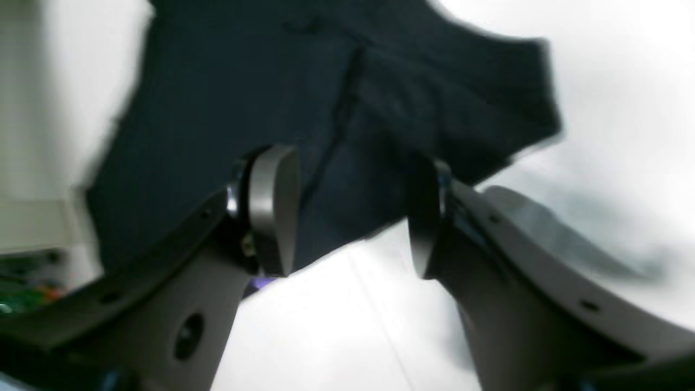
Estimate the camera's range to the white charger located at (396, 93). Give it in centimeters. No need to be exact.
can't see any white charger

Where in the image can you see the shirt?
(380, 92)

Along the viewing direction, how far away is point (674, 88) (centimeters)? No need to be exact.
14

